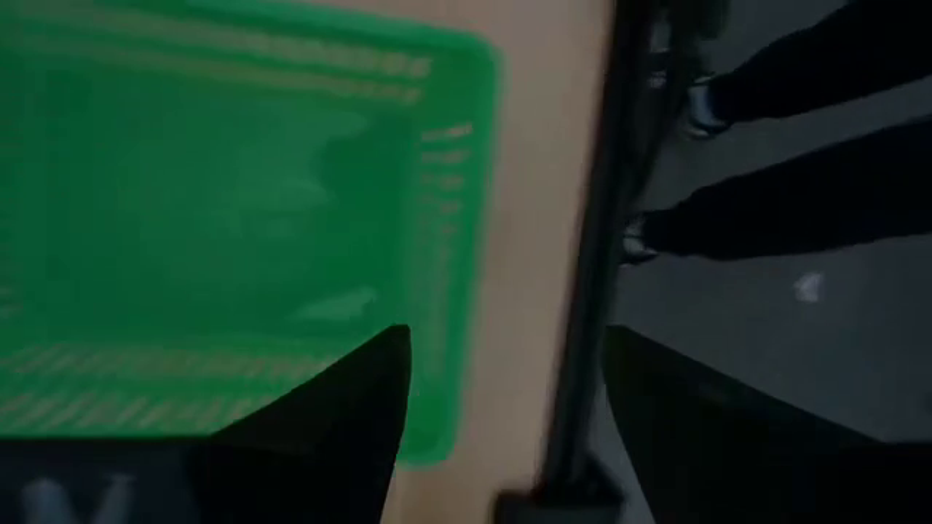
Q1. Under 5.6cm from my fingertips to the green basket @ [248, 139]?
A) No
B) Yes
A1. A)

